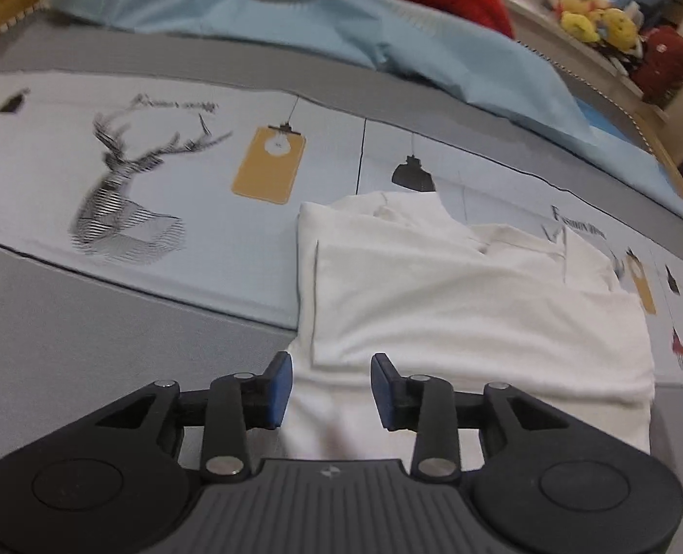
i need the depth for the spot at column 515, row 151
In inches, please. about 20.7 in
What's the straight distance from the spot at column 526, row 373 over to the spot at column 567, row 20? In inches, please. about 50.2 in
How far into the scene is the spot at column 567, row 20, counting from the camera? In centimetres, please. about 82.4 cm
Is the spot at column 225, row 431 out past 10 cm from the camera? no
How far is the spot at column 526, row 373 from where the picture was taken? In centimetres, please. about 29.8 cm
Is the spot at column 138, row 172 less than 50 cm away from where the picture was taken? yes
